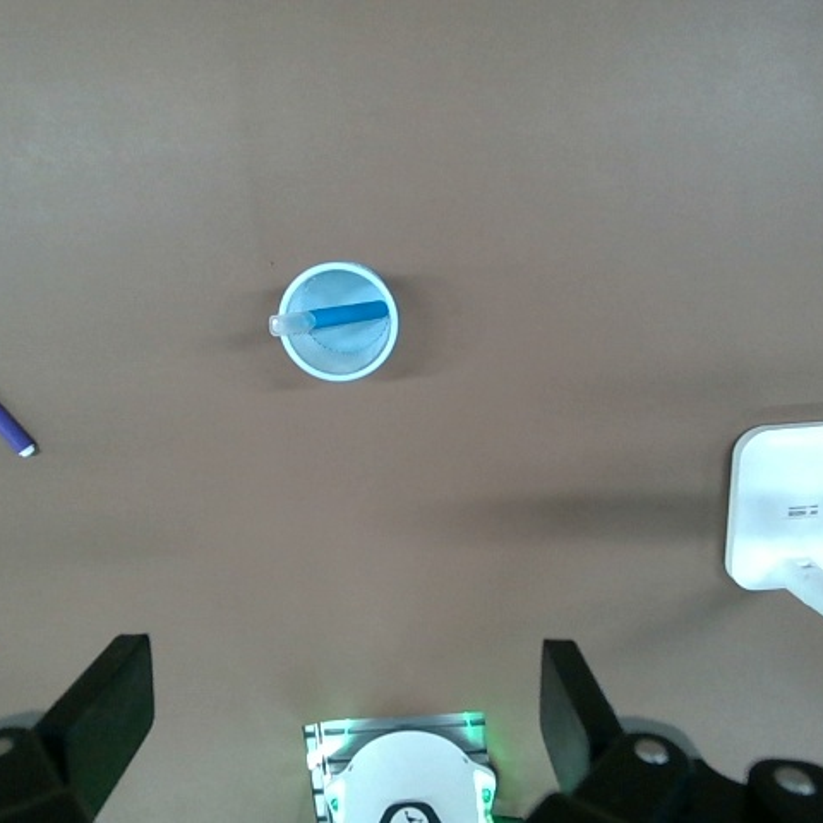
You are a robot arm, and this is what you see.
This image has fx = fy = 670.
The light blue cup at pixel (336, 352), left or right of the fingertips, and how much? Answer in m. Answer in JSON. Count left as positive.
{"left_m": 0.037}
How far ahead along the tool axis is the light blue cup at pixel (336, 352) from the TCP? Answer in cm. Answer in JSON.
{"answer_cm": 42.6}
